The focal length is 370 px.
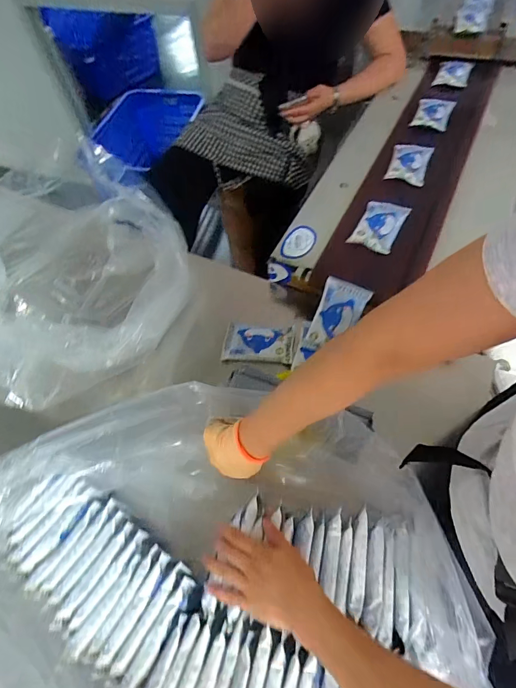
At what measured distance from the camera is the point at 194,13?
48.25 inches

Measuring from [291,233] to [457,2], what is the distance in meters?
1.153

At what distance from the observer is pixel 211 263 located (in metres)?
0.843

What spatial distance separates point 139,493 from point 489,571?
17.67 inches

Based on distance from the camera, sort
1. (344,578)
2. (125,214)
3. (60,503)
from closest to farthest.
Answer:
1. (344,578)
2. (60,503)
3. (125,214)

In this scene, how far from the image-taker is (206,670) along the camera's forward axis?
42.4 centimetres

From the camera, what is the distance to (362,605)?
44.3 cm

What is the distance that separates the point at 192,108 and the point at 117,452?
2.229 metres

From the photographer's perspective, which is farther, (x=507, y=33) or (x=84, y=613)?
(x=507, y=33)

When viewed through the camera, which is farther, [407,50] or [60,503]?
[407,50]

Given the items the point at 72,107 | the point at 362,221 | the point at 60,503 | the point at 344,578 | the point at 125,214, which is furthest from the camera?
the point at 72,107

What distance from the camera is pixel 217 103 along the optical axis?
3.932 ft

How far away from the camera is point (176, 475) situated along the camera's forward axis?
56.6 cm

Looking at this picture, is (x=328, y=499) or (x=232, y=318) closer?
(x=328, y=499)

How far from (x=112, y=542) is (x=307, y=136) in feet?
4.009

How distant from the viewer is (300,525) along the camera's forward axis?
50.1 cm

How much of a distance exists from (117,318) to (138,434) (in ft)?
1.292

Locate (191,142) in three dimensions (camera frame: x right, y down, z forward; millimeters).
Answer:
(-220, -666, 1213)

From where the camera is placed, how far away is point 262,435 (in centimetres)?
41.9

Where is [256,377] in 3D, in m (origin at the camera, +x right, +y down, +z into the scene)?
(-0.002, 0.057, 0.624)

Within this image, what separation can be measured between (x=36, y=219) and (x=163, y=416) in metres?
0.743

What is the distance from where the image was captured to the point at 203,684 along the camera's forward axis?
418mm

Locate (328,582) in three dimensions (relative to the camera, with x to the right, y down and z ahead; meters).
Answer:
(0.089, 0.306, 0.469)
